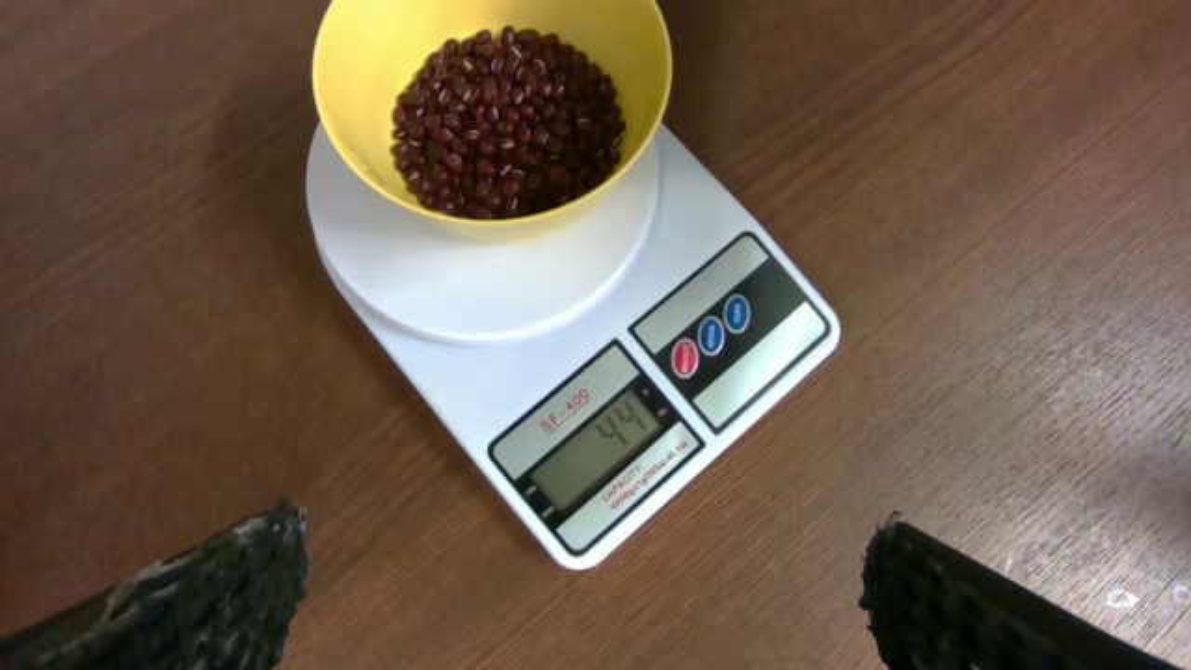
### Reply with right or left: which side of the bowl at (378, 34) is the white scale at (598, 345) on in the image?
right

### Which direction, right or left, gets the bowl at (378, 34) over to the display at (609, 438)?
right

### To get to the display, what vertical direction in the photo does the bowl at (378, 34) need to move in?
down

### The direction from the bowl at (378, 34) to the white scale at (598, 345) in the image: down or up?
down

### With the gripper fingers opening to 0.8 cm, is the display too wide to fit between them?
yes

